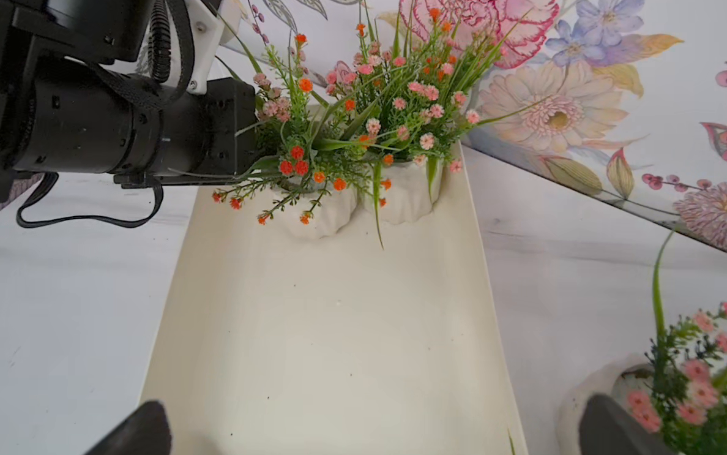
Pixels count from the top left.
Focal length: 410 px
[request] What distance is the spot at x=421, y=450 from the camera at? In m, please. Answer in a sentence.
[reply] The distance from the camera to the spot at x=421, y=450 is 0.331 meters.
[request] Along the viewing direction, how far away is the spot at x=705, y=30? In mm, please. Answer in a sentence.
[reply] The range from the camera to the spot at x=705, y=30 is 289 millimeters.
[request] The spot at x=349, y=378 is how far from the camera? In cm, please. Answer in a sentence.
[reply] The z-distance from the camera to the spot at x=349, y=378 is 36.2 centimeters.
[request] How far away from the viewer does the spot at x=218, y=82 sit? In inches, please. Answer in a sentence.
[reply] The spot at x=218, y=82 appears at a camera distance of 10.6 inches.
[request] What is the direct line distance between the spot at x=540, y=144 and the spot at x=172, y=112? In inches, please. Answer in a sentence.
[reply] From the spot at x=540, y=144 to the spot at x=172, y=112 it is 14.4 inches.
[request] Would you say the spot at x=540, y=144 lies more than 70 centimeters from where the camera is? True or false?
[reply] false
